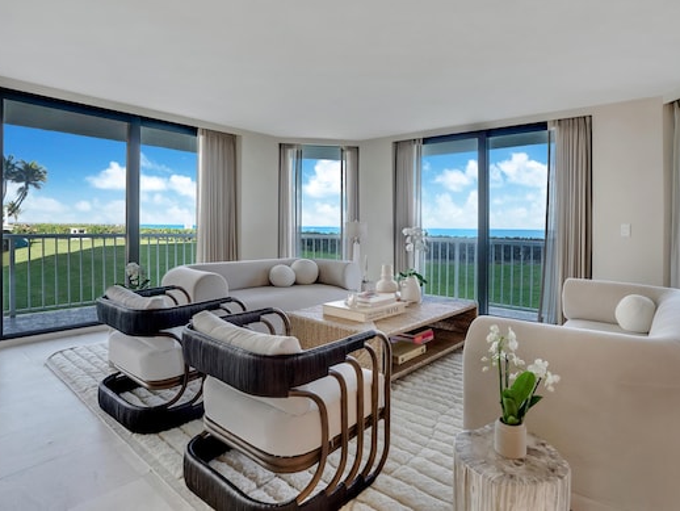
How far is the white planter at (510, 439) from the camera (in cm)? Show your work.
Endpoints: (495, 420), (524, 457)
Actual size ~ 15.3 cm
Apparent size = sqrt((524 - 495)**2 + (457 - 420)**2) = 47 px
Focal length ~ 370 px
Depth = focal length * actual size / apparent size = 370 * 15.3 / 47 = 120.4 cm
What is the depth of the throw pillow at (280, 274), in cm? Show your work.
Endpoints: (268, 275), (296, 275)
Actual size ~ 31.3 cm
Apparent size = 296 - 268 = 28 px
Depth = focal length * actual size / apparent size = 370 * 31.3 / 28 = 413.6 cm
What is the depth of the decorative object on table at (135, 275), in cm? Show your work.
Endpoints: (134, 261), (134, 289)
Actual size ~ 29.6 cm
Apparent size = 289 - 261 = 28 px
Depth = focal length * actual size / apparent size = 370 * 29.6 / 28 = 391.1 cm
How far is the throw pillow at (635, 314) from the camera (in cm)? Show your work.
Endpoints: (614, 312), (655, 312)
Actual size ~ 26.4 cm
Apparent size = 655 - 614 = 41 px
Depth = focal length * actual size / apparent size = 370 * 26.4 / 41 = 238.2 cm
